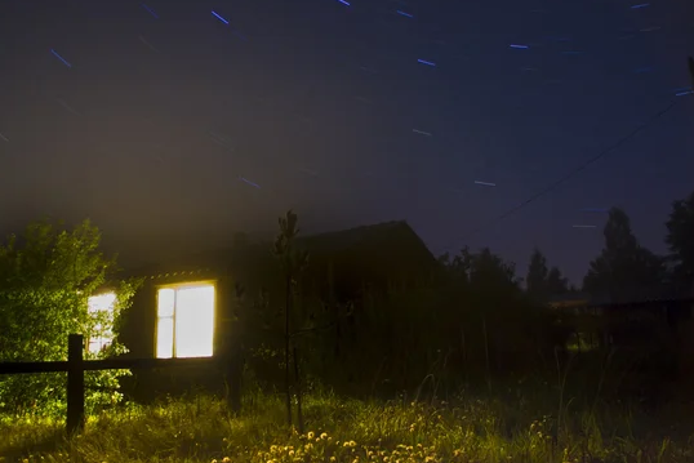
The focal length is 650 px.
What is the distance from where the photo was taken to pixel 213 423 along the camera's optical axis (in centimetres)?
680

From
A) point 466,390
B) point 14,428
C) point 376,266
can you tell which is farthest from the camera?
point 376,266

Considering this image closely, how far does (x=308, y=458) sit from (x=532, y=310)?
9160mm

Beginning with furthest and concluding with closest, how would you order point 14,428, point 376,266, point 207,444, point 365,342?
point 376,266 > point 365,342 > point 14,428 > point 207,444

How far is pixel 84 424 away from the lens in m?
7.14

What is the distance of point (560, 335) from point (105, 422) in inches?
381

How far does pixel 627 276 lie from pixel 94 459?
219 ft

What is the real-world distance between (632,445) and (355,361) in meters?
5.59

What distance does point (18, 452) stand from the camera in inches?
246

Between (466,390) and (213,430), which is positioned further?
(466,390)

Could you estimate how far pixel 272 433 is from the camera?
617 cm

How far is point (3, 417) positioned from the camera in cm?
866

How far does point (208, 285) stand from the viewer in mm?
13959

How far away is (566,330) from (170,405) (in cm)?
878

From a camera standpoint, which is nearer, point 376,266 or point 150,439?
point 150,439

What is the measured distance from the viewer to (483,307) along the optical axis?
1269cm

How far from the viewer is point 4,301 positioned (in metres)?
9.19

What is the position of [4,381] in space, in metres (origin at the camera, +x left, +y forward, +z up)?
(4.69, 8.96, -2.05)

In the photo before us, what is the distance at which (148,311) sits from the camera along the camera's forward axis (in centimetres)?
1513

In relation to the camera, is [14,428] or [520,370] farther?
[520,370]

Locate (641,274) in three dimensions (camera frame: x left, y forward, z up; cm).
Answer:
(-2915, 6434, -422)

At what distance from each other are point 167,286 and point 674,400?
10467 mm

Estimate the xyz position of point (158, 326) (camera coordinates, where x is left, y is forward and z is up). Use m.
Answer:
(4.29, 14.83, -2.17)
